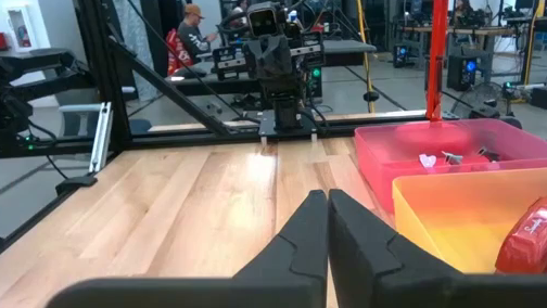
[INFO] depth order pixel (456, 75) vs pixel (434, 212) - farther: pixel (456, 75)
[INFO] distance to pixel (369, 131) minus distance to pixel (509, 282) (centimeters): 57.1
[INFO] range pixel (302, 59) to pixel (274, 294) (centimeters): 58.2
